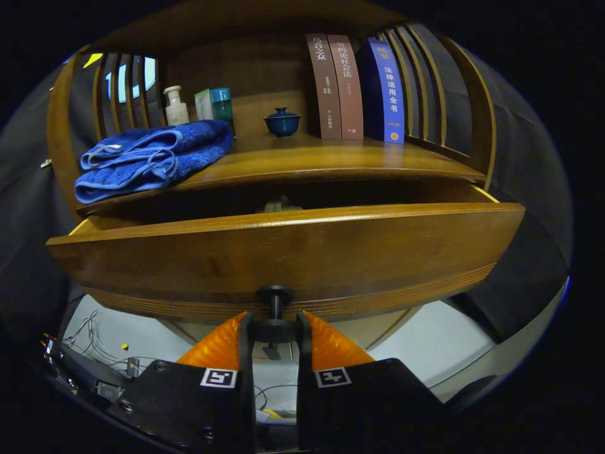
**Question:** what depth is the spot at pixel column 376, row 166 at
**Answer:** 17.5 centimetres

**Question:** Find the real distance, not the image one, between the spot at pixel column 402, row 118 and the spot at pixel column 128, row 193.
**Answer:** 41.9 centimetres

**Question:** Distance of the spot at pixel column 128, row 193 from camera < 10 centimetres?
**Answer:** No

